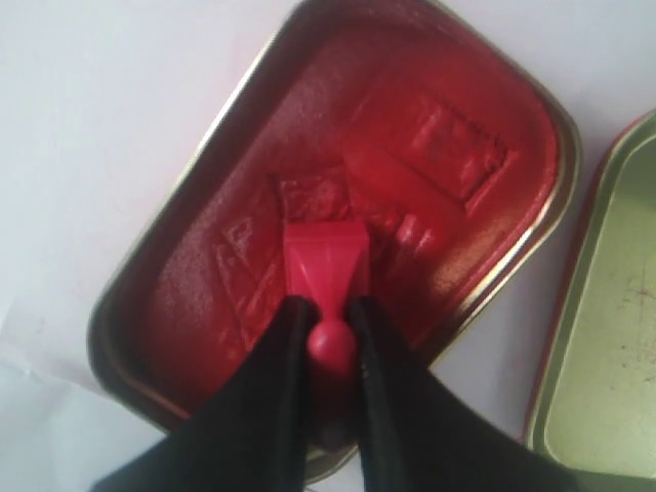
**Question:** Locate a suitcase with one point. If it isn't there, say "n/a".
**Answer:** n/a

**Question:** Report the depth value at the spot at pixel x=505, y=267. In mm, please. Just the number.
**Answer:** 133

**Question:** Let me know whether the red ink tin at x=432, y=82 is farther from the camera than 97 millimeters. Write 1 for yes and 0 for no. If it isn't there, say "n/a".
**Answer:** 1

**Question:** Estimate depth: the spot at pixel x=169, y=441. In mm, please. Just the number.
**Answer:** 74

